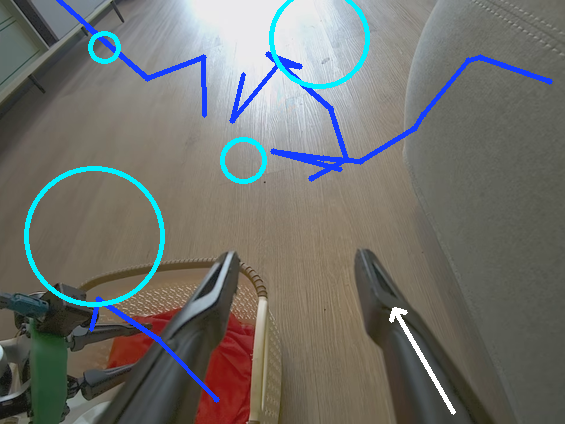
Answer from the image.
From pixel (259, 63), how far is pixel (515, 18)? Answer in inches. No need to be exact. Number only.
39

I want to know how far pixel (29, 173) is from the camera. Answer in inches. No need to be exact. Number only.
40

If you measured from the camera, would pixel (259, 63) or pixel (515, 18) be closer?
pixel (515, 18)

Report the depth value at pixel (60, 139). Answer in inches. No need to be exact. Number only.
44

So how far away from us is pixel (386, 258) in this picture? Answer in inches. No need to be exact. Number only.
18

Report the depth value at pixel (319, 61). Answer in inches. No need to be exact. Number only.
37

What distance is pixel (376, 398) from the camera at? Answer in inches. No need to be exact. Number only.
14

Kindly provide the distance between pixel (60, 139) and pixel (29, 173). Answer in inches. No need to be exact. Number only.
7

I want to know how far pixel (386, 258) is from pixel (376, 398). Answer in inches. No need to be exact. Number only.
8

